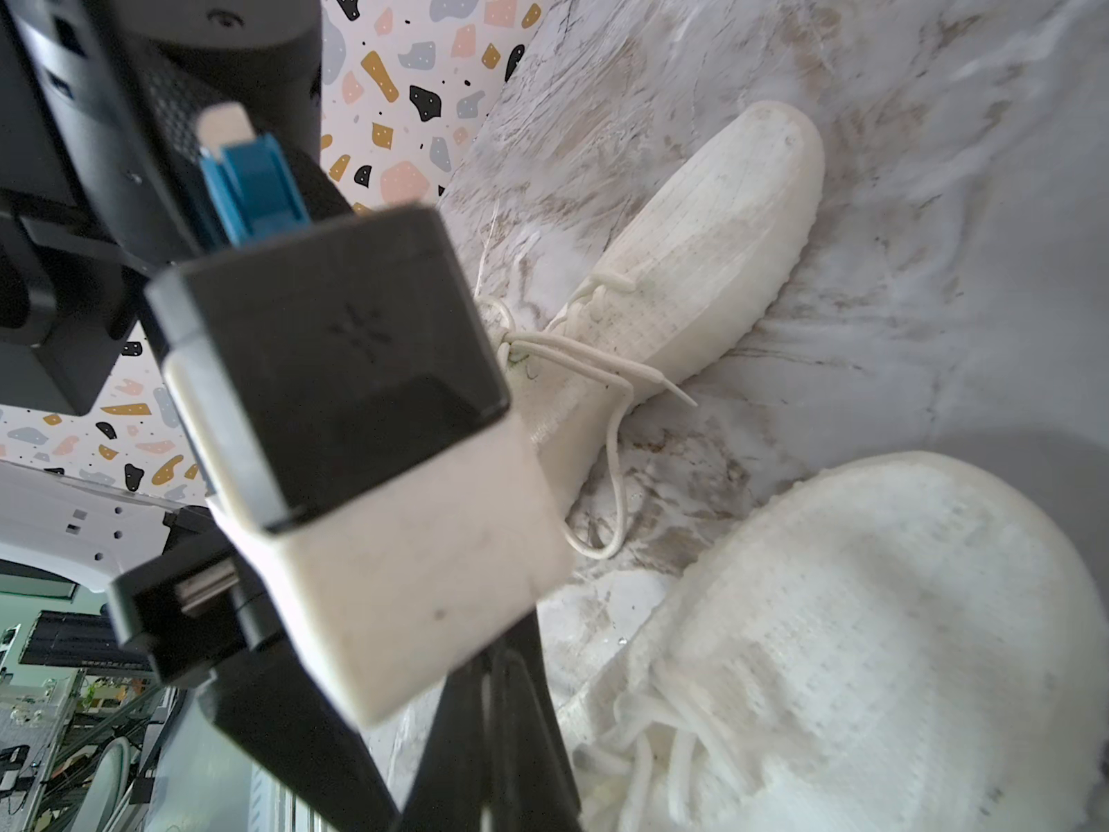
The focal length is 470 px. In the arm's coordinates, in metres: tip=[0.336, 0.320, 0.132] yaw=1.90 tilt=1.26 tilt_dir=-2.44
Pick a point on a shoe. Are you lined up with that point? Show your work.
Shoe: at (866, 671)
Where the gripper would land, going straight down: (660, 705)
Error right in the picture ≈ 0.046 m
Error up in the picture ≈ 0.004 m
Picture right, in the arm's axes = (cos(yaw), sin(yaw)) = (cos(1.90), sin(1.90)) = (-0.323, 0.946)
Picture up, in the arm's axes = (-sin(yaw), cos(yaw)) = (-0.946, -0.323)
Move = error right × picture right + error up × picture up = 0.046 × (-0.323, 0.946) + 0.004 × (-0.946, -0.323) = (-0.019, 0.042) m
Target = tip + move = (0.336, 0.320) + (-0.019, 0.042) = (0.317, 0.362) m
Distance to move = √((-0.019)² + 0.042²) = 0.046 m
Lined up (within 0.02 m)? 0.046 ≥ 0.02, so no
